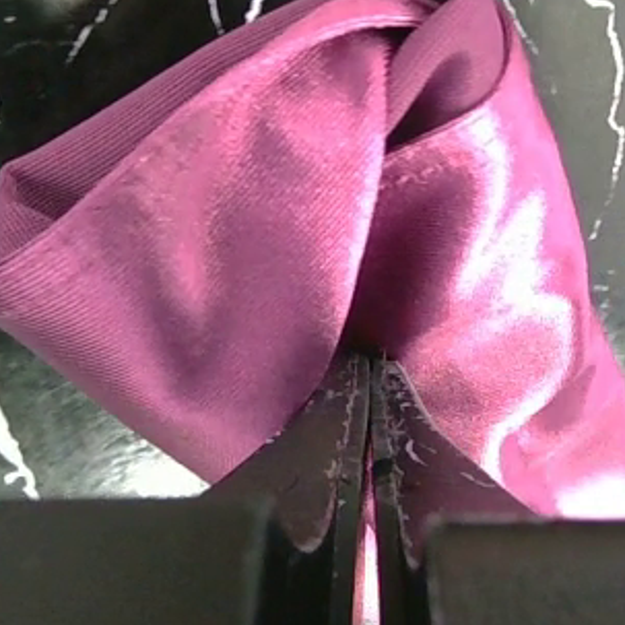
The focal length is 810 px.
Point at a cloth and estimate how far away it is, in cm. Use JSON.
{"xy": [343, 178], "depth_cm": 11.2}
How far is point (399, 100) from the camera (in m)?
0.109
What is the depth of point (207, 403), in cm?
13.2
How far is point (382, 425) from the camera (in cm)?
10.8
